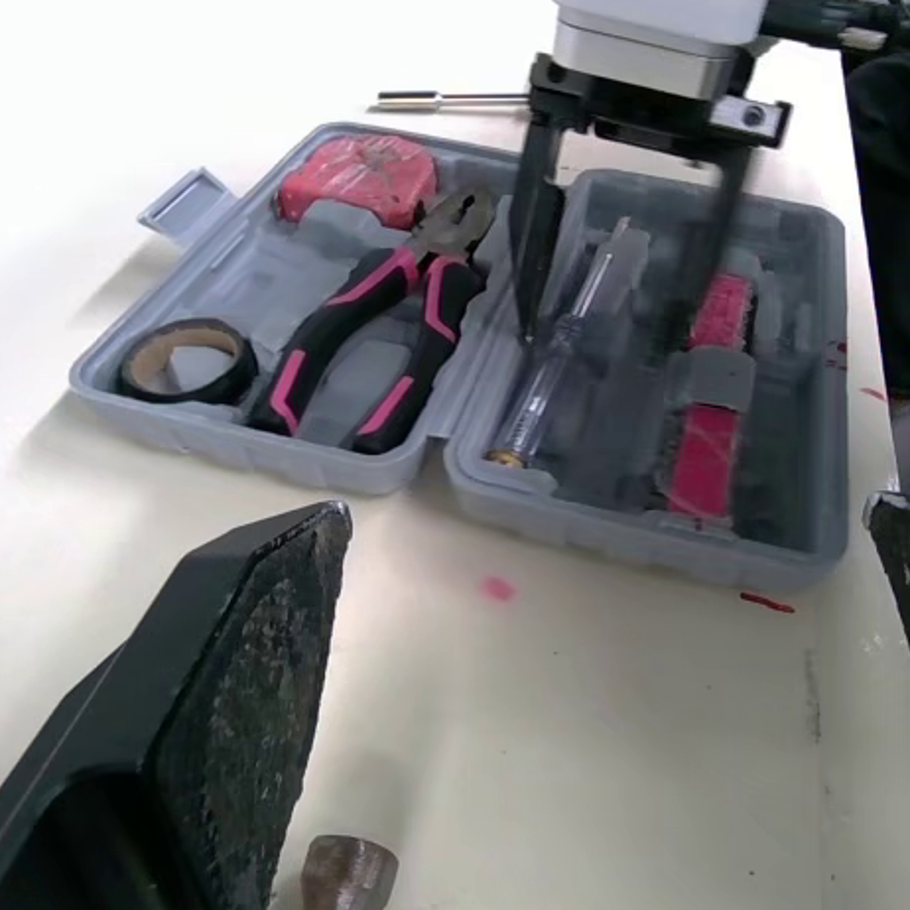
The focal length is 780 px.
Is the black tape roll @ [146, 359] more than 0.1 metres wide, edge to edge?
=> nope
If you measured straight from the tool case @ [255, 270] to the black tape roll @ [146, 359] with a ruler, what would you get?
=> Roughly 6.4 centimetres.
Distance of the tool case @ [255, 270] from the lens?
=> Close to 30.5 centimetres.
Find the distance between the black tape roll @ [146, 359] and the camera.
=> The depth is 25.9 centimetres.
